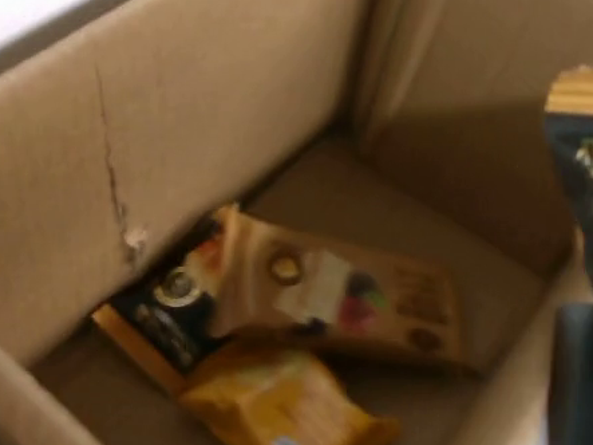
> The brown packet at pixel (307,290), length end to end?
about 5.0 inches
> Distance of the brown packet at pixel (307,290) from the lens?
about 16.6 inches
